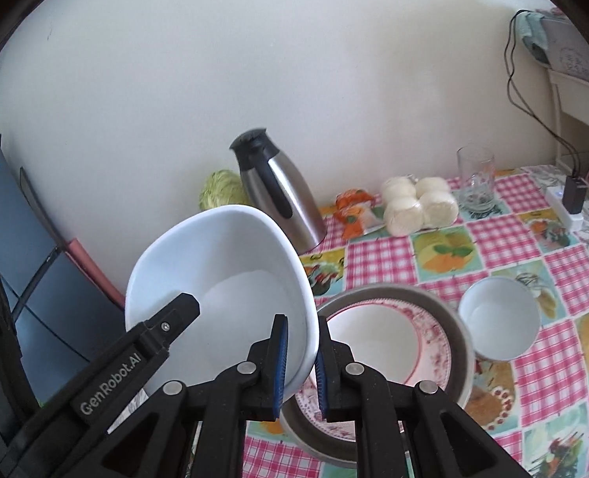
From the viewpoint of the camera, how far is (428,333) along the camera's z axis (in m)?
0.237

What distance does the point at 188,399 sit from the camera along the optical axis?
61 millimetres

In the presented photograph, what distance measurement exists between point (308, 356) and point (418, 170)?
61.1cm

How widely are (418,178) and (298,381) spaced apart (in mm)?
622

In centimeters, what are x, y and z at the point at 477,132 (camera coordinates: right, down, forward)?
(46.4, -28.6, 44.3)

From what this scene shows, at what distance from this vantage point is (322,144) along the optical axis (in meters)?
0.574

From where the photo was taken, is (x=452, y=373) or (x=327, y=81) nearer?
(x=452, y=373)

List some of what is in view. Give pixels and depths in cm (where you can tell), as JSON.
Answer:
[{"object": "big white bowl", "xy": [229, 280], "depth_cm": 16.3}, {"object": "floral plate", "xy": [430, 335], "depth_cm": 23.5}, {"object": "small white bowl", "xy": [498, 323], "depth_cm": 21.0}, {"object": "metal basin", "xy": [455, 327], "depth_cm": 21.2}, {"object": "red-rimmed bowl", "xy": [371, 347]}, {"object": "steel thermos jug", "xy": [280, 194], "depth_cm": 41.0}]

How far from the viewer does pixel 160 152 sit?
2.160ft

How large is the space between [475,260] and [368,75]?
447mm

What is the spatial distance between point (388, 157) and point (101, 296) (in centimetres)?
164.5

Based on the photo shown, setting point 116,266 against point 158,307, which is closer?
point 158,307

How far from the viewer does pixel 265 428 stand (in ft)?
0.857

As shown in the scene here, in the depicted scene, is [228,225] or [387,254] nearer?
[228,225]

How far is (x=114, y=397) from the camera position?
0.149ft

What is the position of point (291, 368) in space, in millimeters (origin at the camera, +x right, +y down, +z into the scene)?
(-1, 62, 104)

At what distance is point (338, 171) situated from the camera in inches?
24.09

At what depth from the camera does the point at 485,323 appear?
0.724 feet
